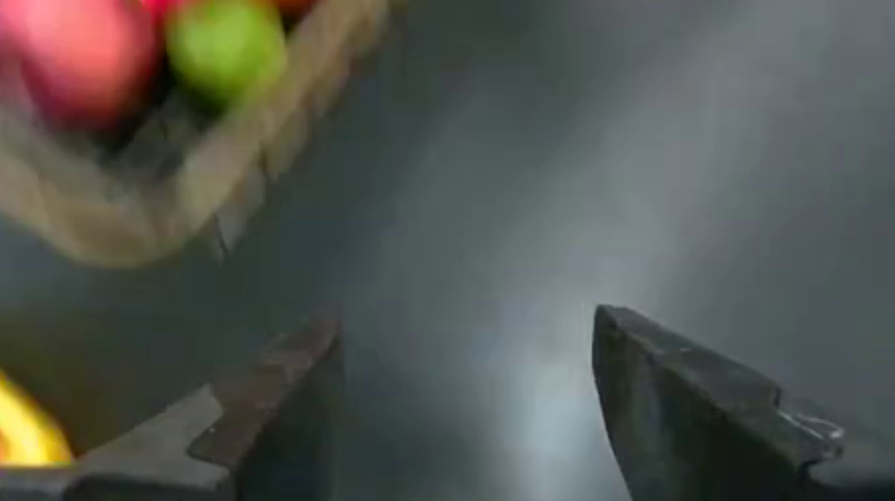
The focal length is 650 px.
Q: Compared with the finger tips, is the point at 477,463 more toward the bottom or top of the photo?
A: Bottom.
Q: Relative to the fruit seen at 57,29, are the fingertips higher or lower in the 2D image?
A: Lower.
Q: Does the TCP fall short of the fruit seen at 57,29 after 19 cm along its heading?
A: No.
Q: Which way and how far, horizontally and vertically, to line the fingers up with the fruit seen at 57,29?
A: Left: 14.1 cm, up: 4.0 cm.
